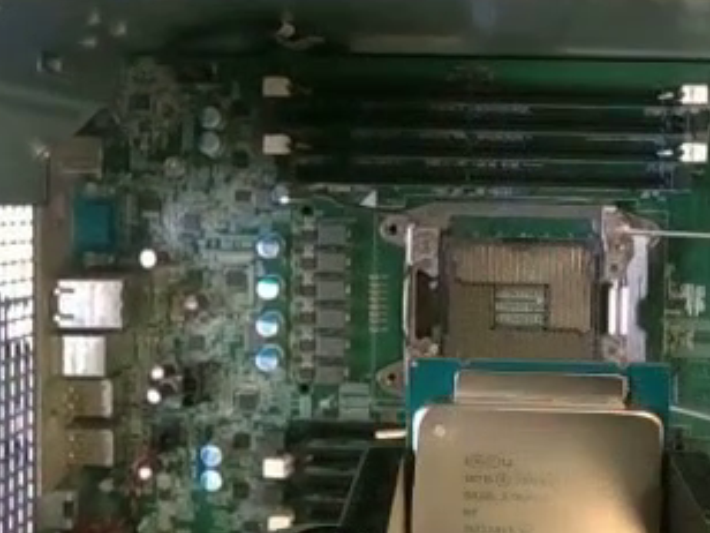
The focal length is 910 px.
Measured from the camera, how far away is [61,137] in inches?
11.45

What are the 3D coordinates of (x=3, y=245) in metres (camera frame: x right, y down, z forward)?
(-0.109, -0.007, 0.298)

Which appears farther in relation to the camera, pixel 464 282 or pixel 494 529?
pixel 464 282

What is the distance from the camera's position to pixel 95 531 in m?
0.350

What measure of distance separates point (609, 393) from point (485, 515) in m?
0.028

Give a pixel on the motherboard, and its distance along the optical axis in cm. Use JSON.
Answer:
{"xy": [508, 257], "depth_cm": 33.3}

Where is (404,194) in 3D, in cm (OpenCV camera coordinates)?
(1.9, -2.7, 33.8)

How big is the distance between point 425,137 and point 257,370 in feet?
0.354

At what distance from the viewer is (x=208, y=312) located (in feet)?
1.154

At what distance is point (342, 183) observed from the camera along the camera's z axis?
13.40 inches

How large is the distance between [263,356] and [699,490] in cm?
23.1

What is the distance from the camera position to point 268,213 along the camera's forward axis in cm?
34.6

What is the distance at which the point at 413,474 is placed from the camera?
5.83 inches

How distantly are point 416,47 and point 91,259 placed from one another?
0.144 m

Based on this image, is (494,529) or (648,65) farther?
(648,65)

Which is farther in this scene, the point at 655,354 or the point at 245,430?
the point at 245,430

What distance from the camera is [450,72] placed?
0.332m

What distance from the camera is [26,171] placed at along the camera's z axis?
30.3 centimetres
